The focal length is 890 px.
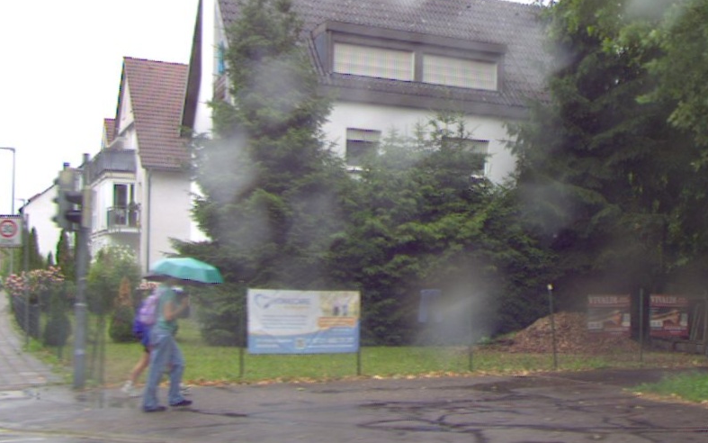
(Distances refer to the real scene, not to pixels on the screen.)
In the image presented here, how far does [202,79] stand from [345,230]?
33.4ft

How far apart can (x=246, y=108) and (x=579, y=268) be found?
1037 cm

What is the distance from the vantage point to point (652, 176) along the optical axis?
26024mm

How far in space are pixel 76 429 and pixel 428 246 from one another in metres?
15.2

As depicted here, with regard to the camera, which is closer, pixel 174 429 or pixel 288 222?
pixel 174 429

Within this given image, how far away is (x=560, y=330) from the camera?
856 inches

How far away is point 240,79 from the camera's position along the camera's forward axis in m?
22.9

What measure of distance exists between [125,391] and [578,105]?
16.7 metres

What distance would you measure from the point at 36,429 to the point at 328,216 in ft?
48.0

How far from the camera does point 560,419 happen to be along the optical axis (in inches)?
367

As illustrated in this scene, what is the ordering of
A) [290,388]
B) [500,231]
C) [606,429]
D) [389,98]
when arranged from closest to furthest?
[606,429] < [290,388] < [500,231] < [389,98]

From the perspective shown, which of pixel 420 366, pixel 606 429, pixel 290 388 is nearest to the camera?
pixel 606 429

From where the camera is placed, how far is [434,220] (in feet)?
76.5

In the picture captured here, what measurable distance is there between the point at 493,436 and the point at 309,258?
14.5 m

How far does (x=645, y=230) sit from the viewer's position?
25402 millimetres

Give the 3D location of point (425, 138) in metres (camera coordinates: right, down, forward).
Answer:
(2.07, -2.26, 25.22)

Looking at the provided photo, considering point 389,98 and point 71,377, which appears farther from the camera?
point 389,98

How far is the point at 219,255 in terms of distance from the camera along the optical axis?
22.4 m

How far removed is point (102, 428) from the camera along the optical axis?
29.8ft

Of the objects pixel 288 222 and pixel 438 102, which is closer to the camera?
pixel 288 222

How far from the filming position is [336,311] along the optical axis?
1506 cm

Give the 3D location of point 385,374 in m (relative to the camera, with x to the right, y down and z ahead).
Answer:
(0.51, 2.36, 14.18)

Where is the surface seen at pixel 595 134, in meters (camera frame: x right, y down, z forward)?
(6.79, -2.33, 24.62)
